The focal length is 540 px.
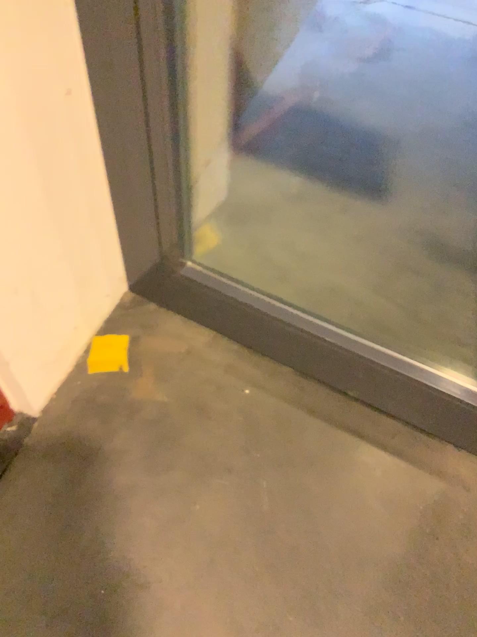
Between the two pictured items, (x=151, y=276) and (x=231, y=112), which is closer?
(x=151, y=276)

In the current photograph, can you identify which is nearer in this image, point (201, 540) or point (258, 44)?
point (201, 540)

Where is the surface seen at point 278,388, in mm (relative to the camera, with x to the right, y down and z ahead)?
(112, 209, 1468)

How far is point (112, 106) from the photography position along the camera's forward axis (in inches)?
45.1

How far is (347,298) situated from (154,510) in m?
0.86

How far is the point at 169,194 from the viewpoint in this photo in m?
1.25

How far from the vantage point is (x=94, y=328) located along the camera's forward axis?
1524 millimetres

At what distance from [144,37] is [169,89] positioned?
0.10 meters

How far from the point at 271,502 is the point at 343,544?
0.19 meters

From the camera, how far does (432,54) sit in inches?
106

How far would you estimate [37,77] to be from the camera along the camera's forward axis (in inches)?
38.5

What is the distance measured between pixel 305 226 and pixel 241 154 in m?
0.45

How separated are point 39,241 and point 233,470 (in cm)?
70

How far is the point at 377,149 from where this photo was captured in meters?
2.18

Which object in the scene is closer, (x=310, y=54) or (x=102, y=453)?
(x=102, y=453)

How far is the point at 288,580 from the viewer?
3.84ft

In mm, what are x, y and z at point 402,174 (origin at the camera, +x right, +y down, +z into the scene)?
(643, -536, 2086)

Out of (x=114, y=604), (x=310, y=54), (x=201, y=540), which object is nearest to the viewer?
(x=114, y=604)

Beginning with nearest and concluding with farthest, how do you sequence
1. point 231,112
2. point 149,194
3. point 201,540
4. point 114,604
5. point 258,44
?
point 114,604 → point 201,540 → point 149,194 → point 231,112 → point 258,44

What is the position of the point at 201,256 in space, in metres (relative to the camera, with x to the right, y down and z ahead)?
(-0.12, -0.18, 1.77)

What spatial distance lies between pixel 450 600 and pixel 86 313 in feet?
3.66

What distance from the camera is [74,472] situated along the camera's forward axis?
1.29m

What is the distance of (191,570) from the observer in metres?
1.17
